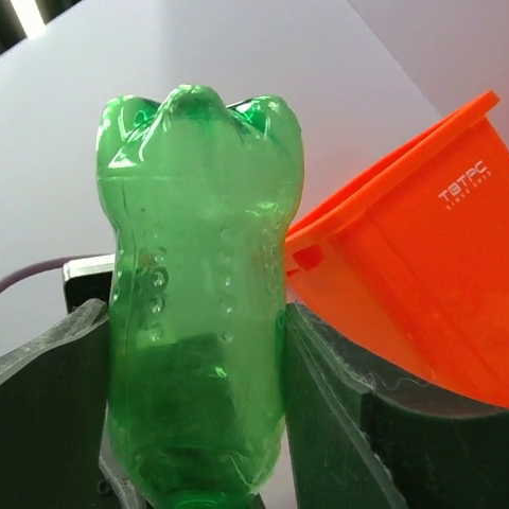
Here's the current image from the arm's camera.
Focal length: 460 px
**Question:** What is the separation between the fingertips and the green bottle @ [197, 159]?
a: 25 mm b: 37 mm c: 55 mm
**Answer:** c

